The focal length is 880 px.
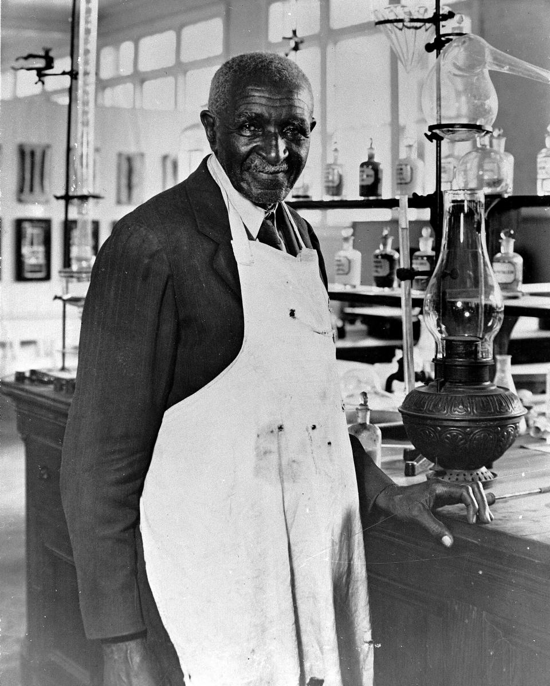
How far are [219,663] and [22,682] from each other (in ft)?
5.27

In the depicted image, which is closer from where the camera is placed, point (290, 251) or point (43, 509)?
point (290, 251)

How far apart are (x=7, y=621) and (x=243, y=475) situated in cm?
198

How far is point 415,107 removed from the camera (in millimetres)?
4672

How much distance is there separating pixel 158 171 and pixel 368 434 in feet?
4.19

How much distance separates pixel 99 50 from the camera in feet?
7.57

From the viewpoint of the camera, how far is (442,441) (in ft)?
5.04

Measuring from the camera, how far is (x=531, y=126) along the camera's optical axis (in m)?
3.78

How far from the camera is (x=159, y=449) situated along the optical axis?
1234mm

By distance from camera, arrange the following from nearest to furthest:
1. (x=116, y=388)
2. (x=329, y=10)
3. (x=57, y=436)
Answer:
(x=116, y=388) < (x=57, y=436) < (x=329, y=10)

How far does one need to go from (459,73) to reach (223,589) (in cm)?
141

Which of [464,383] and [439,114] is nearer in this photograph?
[464,383]

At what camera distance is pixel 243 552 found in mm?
1271

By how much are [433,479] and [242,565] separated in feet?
1.12

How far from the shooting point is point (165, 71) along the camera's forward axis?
2.32 metres

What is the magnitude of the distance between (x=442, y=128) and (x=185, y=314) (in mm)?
1009

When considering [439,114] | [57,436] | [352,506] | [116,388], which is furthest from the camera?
[57,436]

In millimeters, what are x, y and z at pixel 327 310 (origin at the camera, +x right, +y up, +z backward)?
(83, 52, -1395)

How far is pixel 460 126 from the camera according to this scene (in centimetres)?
196

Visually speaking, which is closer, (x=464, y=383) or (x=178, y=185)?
(x=178, y=185)

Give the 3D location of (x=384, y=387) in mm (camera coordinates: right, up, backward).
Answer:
(442, -182, -3572)

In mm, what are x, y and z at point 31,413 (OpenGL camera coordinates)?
(-719, -207, -2604)

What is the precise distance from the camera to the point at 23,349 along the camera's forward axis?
2.63m
